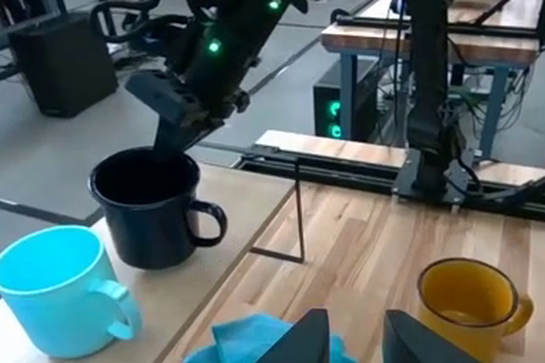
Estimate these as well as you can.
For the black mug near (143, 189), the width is 9.1 cm.
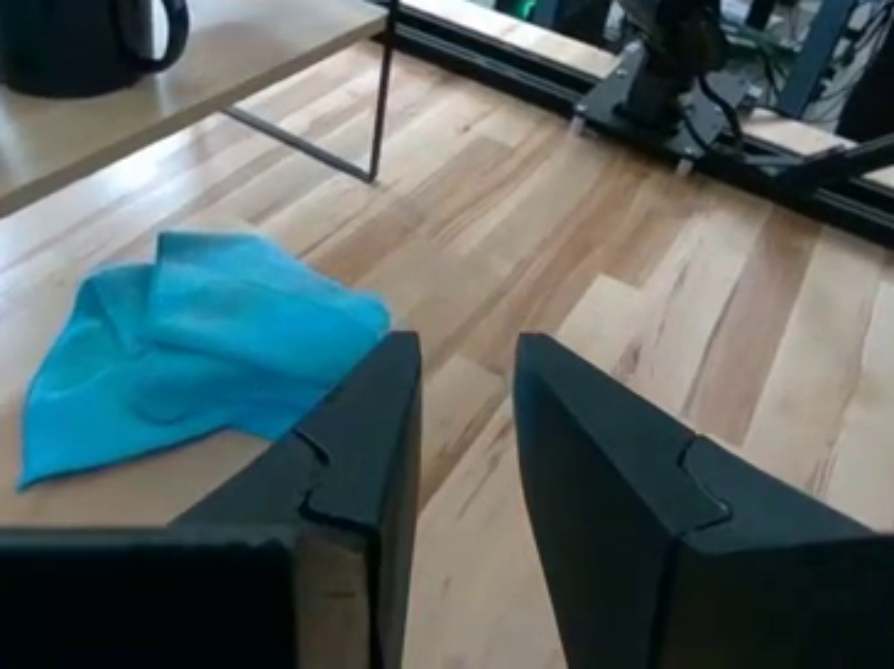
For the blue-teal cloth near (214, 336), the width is 19.9 cm.
